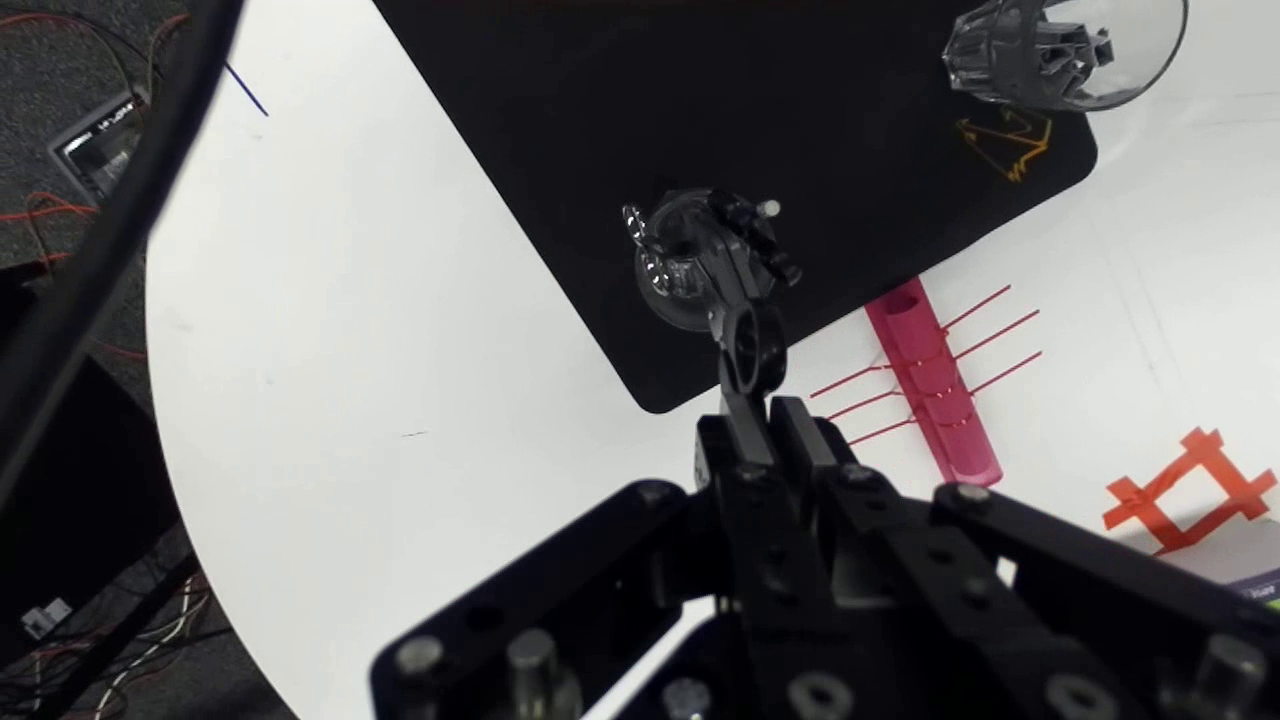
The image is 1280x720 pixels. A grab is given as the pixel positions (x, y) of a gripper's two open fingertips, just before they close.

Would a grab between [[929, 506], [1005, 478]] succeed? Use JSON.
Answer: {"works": false, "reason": "misses"}

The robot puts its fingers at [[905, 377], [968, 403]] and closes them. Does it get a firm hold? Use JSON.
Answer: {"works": false, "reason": "too_narrow"}

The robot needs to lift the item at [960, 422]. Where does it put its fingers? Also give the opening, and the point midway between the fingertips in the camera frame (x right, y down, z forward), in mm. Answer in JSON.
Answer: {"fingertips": [[903, 406], [972, 374]], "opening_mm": 57, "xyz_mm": [229, 22, 561]}

